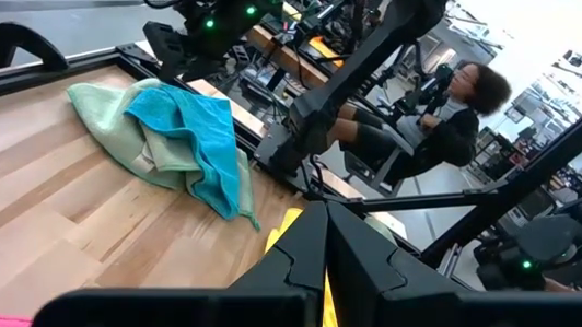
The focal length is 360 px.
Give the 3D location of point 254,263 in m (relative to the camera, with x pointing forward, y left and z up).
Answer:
(0.482, 0.049, -0.134)

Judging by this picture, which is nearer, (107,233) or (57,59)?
(107,233)

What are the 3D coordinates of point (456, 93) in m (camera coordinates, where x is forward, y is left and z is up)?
(1.762, -0.839, 0.355)

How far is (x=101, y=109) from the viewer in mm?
482

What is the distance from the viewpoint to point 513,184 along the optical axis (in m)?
0.618

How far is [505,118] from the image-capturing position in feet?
13.971

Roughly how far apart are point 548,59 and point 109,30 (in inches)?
181.61

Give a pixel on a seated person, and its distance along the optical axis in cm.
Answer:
(444,112), 175.6 cm

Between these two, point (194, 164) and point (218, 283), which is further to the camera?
point (194, 164)

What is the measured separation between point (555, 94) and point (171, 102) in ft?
16.169

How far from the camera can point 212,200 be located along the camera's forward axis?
0.509m

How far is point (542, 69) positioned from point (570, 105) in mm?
531

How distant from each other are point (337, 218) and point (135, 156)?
0.431 meters

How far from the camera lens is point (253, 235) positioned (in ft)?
1.708

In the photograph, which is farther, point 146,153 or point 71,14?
point 71,14

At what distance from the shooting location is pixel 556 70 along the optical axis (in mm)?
4066

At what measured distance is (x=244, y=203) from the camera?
553 mm

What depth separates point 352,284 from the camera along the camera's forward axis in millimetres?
74
